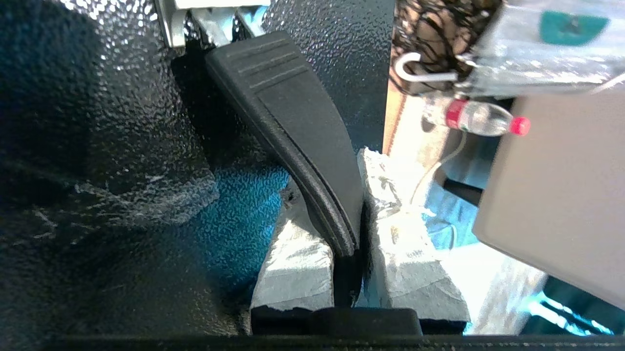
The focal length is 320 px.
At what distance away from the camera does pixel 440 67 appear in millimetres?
704

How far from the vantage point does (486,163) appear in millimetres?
1011

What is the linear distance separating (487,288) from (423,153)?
41.44 inches

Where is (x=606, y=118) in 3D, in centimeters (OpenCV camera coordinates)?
(51.9, -10.3, 55.6)

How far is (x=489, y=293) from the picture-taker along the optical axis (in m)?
1.515

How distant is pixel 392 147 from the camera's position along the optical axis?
2.280 ft

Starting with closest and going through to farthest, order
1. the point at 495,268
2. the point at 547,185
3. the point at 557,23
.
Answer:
1. the point at 557,23
2. the point at 547,185
3. the point at 495,268

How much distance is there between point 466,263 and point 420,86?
2.683ft

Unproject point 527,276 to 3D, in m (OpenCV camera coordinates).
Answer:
(1.268, 0.596, 1.866)

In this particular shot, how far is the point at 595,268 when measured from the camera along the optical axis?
0.568 metres

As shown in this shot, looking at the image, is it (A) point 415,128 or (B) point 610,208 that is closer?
(B) point 610,208

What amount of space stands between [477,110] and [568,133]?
168mm

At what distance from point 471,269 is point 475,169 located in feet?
1.655

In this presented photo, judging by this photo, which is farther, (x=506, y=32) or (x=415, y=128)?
(x=415, y=128)

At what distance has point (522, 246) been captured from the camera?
67.0 centimetres

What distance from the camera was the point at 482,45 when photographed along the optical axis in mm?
523

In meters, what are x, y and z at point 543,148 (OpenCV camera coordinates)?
(0.466, -0.057, 0.637)

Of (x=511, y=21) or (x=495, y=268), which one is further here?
(x=495, y=268)

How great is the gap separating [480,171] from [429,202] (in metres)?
0.250

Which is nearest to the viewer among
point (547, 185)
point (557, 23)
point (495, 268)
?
point (557, 23)

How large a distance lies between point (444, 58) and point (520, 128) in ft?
0.747

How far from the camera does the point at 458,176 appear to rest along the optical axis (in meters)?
0.937

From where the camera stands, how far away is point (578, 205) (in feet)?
1.942
